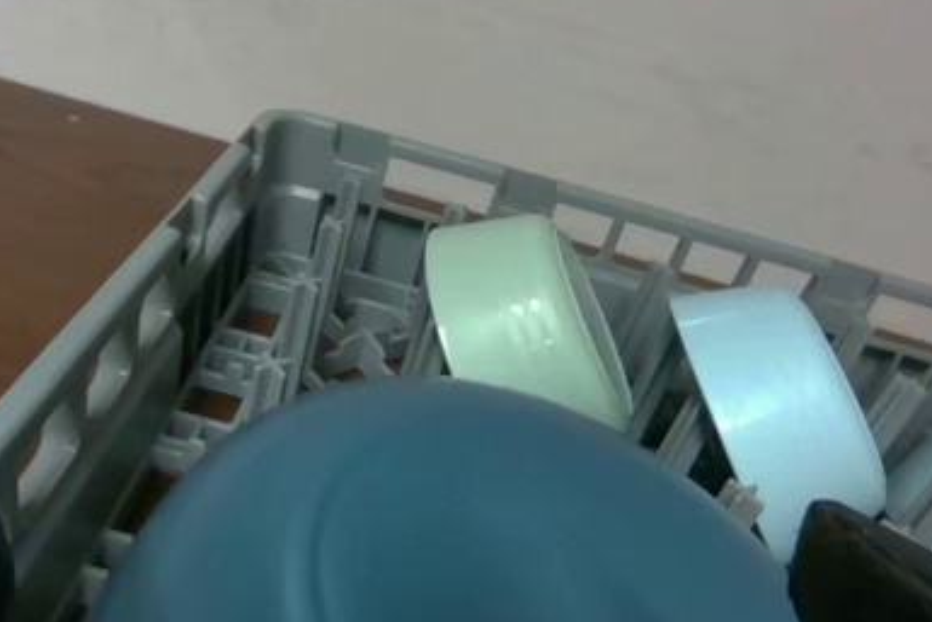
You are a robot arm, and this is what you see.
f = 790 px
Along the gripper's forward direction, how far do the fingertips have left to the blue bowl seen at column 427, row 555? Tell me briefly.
I'd say 5.6 centimetres.

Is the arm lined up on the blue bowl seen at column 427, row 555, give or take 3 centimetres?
no

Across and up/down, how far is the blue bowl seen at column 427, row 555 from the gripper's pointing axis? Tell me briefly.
It's 0.7 centimetres right and 5.0 centimetres down.

